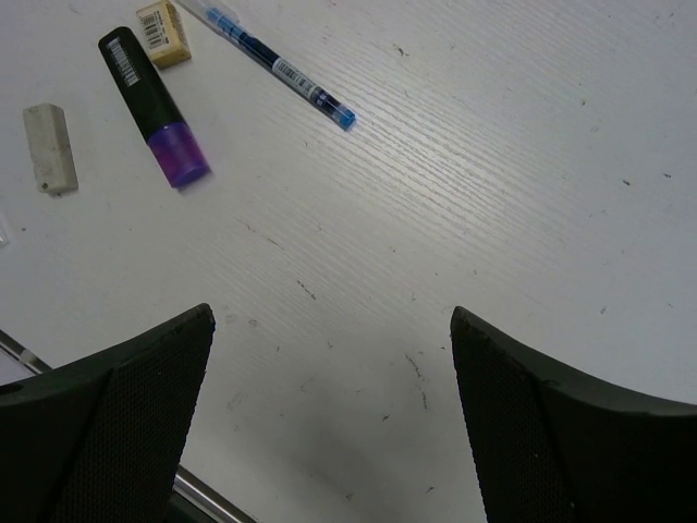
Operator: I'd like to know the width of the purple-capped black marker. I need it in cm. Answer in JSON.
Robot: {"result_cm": 2.6}
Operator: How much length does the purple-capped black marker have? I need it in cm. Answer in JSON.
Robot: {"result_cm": 10.5}
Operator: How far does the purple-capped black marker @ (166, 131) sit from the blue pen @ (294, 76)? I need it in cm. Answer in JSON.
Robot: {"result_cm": 8.4}
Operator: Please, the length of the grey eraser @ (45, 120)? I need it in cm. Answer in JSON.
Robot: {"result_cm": 5.6}
